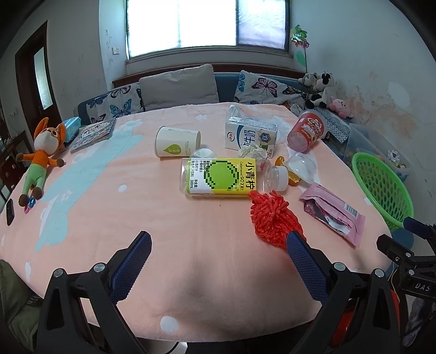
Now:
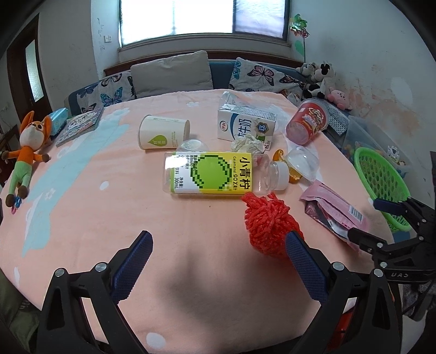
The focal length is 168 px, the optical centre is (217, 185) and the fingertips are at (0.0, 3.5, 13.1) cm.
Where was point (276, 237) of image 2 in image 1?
[277, 228]
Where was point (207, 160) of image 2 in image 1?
[218, 165]
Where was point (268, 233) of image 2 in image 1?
[270, 222]
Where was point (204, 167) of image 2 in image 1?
[215, 170]
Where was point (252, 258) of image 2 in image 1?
[257, 247]
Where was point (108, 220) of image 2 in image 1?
[127, 217]
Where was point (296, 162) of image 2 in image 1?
[295, 167]
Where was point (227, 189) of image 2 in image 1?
[235, 189]
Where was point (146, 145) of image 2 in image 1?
[161, 153]
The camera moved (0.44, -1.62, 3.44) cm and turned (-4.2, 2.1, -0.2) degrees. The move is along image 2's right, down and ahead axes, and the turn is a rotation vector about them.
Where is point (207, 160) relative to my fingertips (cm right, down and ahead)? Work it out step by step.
Match in image 1: (218, 165)
Lens distortion: small
Without the rotation = (218, 165) rotated by (4.2, -2.1, 0.2) degrees = (212, 152)
Parallax in y = 152 - 160 = -8 px, too small to triangulate
Depth by eye: about 20.2 cm
Right of the camera = (x - centre x) * depth / focal length = (207 - 217) * 20.2 / 168 = -1.2 cm
Down from the camera = (y - centre y) * depth / focal length = (160 - 185) * 20.2 / 168 = -3.0 cm
From the fingertips = (right, down, depth) - fingertips = (-1.2, -3.0, 20.2) - (0.0, 3.5, 13.1) = (-1.2, -6.5, 7.1) cm
Would closing now pinch that exact spot? no
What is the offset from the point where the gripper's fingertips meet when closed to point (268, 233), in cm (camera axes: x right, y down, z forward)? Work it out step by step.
Match in image 1: (270, 222)
Lens distortion: small
Without the rotation = (270, 222) rotated by (4.2, -2.1, 0.2) degrees = (263, 209)
Parallax in y = 209 - 233 = -24 px
Pixels from centre = 209 - 185 = 24 px
Depth = (focal length * move down - pixels from centre * move ahead) / parallax = (168 * (-1.62) - 24 * 3.44) / (-24) = (-272.16 - 82.56) / (-24) = -354.72 / (-24) = 14.8 cm
Right of the camera: about 4.8 cm
Down from the camera: about 4.5 cm
From the fingertips = (right, down, depth) - fingertips = (4.8, 4.5, 14.8) - (0.0, 3.5, 13.1) = (4.8, 1.0, 1.7) cm
Would closing now pinch that exact spot? maybe
